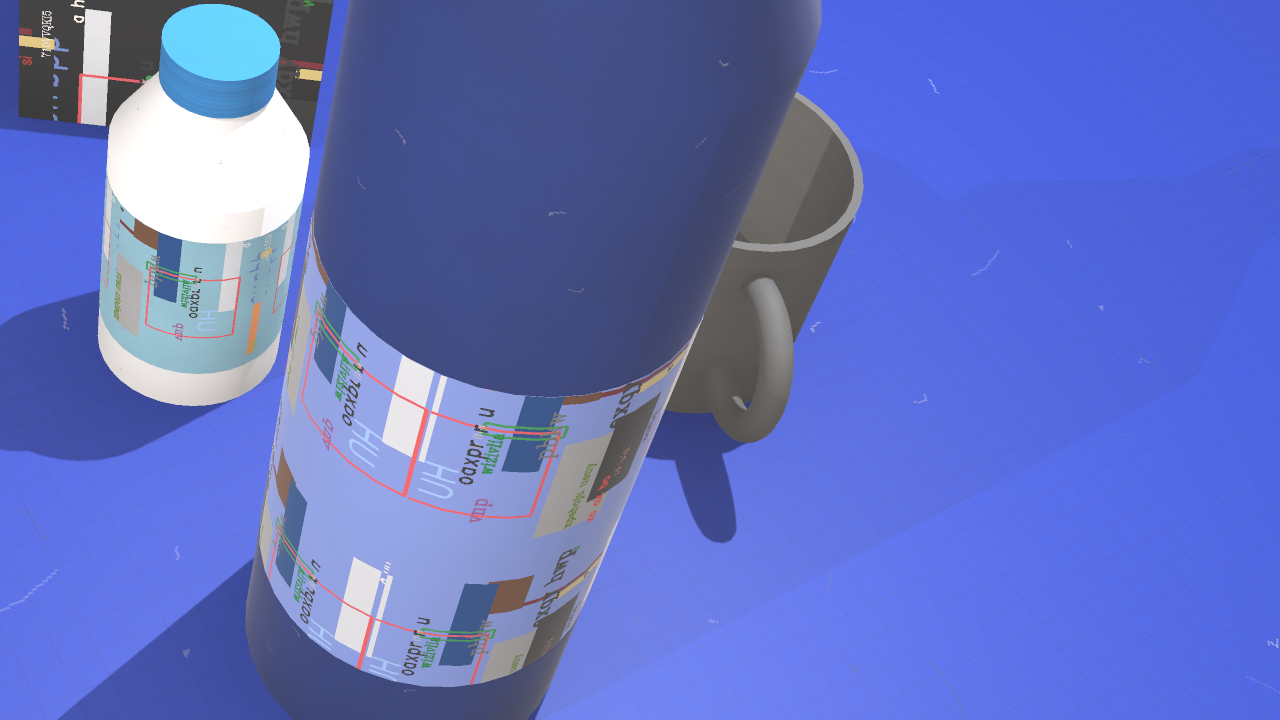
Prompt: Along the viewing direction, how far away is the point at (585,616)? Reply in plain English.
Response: 53.2 cm or so.

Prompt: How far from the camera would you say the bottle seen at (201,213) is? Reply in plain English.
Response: Somewhere near 48.5 cm.

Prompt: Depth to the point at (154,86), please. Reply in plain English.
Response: About 48.4 cm from the camera.

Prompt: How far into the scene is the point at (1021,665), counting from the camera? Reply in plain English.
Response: Maybe 56.0 cm.

